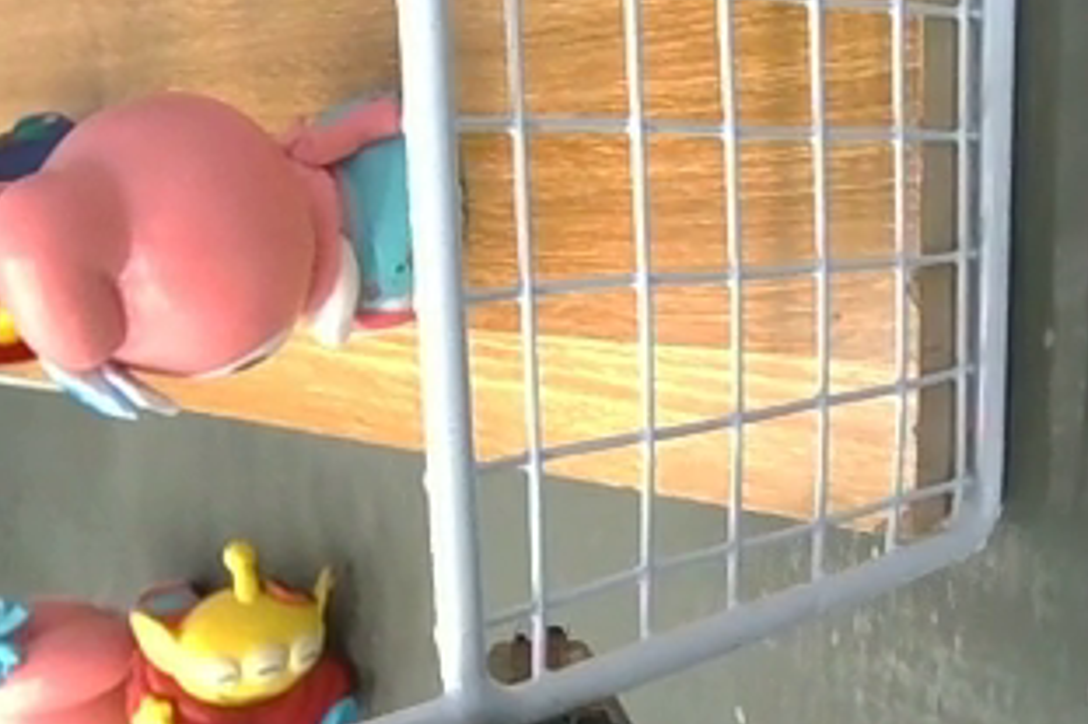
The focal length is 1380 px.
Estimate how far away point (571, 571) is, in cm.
21.8
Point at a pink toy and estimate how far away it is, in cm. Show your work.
Location: (173, 239)
Opposite edges: (87, 119), (180, 376)
Apparent size = sqrt((180 - 87)**2 + (376 - 119)**2) = 273 px
Real size ~ 3.5 cm
Depth = focal length * real size / apparent size = 1380 * 3.5 / 273 = 17.7 cm
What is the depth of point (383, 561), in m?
0.255
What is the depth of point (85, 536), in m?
0.348
